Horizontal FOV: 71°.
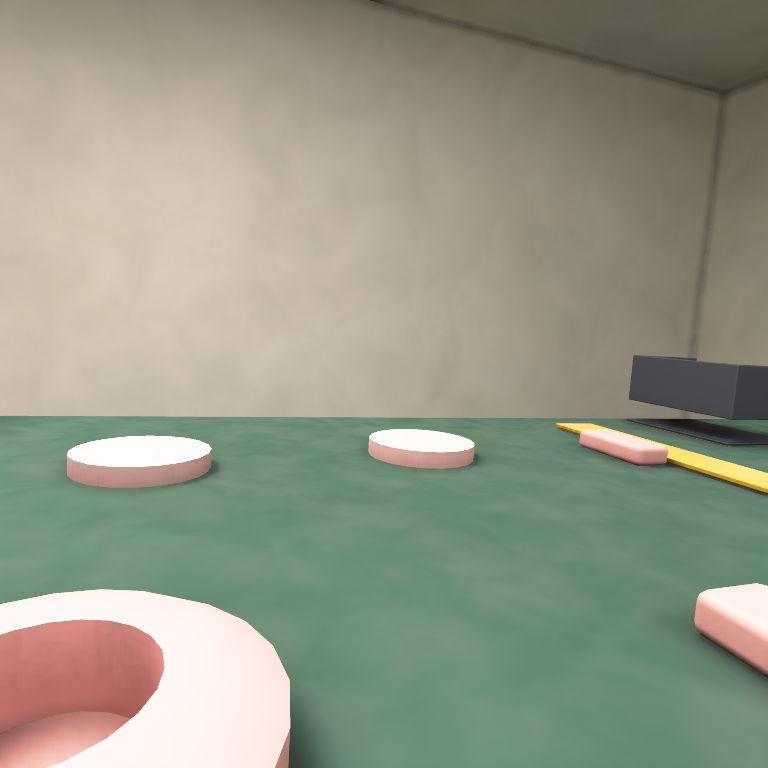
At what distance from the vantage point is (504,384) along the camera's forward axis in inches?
108.41

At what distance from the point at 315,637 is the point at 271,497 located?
15.0 cm

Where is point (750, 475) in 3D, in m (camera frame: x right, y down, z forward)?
(0.296, 0.074, 0.432)

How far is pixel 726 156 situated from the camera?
294.7 cm

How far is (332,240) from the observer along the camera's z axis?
2.388m

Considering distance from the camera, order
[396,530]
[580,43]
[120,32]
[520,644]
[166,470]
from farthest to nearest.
[580,43]
[120,32]
[166,470]
[396,530]
[520,644]

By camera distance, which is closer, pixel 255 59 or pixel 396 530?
pixel 396 530

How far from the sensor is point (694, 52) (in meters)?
2.565

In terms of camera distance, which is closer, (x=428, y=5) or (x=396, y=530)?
(x=396, y=530)

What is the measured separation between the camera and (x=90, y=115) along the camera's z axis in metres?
2.041

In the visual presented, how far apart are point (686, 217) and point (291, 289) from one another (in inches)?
88.56

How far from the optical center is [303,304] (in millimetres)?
2381

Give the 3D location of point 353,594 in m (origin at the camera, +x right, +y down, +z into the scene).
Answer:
(-0.012, 0.084, 0.214)

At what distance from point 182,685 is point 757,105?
11.995 ft

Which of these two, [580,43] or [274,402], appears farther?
[580,43]

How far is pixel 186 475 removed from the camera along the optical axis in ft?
1.139

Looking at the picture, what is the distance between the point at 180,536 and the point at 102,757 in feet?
0.555

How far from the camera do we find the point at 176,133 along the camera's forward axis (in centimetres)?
214.1

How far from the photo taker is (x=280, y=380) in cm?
239.0

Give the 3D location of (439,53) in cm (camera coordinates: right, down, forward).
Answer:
(25.2, -150.4, 243.8)

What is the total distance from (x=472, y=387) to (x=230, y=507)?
2453 millimetres

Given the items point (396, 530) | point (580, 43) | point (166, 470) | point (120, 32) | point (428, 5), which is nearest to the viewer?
point (396, 530)

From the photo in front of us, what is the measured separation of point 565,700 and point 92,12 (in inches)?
103.49
